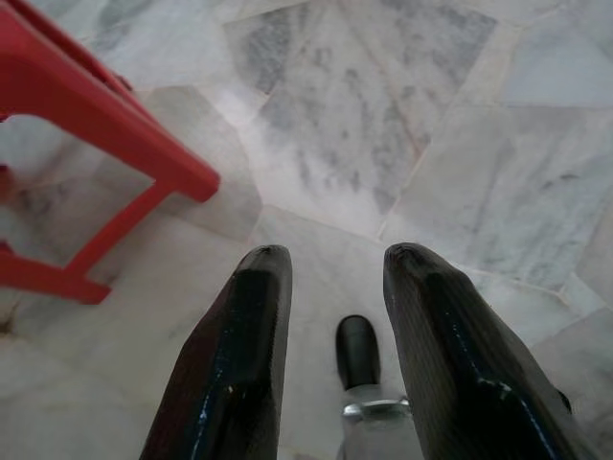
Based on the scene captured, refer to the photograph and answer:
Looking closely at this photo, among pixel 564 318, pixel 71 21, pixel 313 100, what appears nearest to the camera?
pixel 564 318

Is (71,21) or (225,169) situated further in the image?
(71,21)

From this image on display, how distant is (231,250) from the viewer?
70.8cm

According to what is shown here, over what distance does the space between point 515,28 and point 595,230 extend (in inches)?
16.10

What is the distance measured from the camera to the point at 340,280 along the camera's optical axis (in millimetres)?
680

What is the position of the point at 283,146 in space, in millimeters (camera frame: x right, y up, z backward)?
(-51, 161, -732)

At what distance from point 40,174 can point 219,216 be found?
1.453 feet

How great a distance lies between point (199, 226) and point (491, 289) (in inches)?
20.75

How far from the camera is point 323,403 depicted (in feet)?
2.139

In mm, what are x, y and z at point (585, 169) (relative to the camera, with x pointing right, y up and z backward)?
(485, 112, -689)

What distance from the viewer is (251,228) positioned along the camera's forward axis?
71.0 cm

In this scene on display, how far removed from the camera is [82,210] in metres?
0.812

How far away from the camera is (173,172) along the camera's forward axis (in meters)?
0.596

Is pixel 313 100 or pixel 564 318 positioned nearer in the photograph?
pixel 564 318

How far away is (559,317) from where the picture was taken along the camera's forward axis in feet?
2.127

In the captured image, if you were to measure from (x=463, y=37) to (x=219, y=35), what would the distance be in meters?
0.482

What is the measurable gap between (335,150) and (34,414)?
2.582 ft

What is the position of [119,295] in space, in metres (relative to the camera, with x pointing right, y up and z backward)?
(-0.383, -0.127, -0.777)

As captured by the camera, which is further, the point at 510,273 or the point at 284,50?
the point at 284,50

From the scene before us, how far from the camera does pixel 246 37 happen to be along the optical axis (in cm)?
78.5

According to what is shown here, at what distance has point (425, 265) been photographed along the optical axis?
0.081 metres

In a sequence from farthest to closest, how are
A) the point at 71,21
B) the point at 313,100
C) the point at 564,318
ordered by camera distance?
the point at 71,21, the point at 313,100, the point at 564,318

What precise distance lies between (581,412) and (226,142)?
75.7 centimetres
